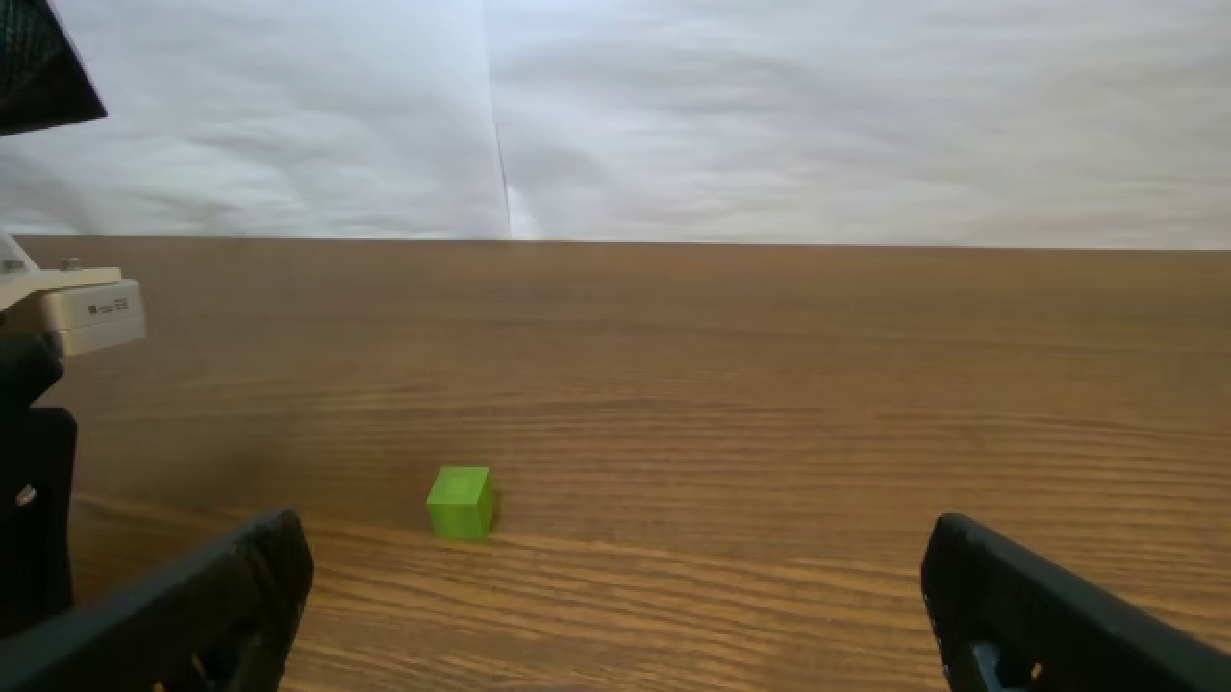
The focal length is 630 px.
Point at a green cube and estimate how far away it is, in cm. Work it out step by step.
Location: (464, 498)
Edge pixels: (460, 468), (460, 539)
Size in the image = 539 - 468 = 71 px
Physical size ≈ 3.7 cm
Depth = focal length × physical size / size in the image = 630 × 3.7 / 71 = 32.8 cm
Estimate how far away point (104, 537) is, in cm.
34.3
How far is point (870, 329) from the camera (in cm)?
48.6
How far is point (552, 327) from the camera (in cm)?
51.5
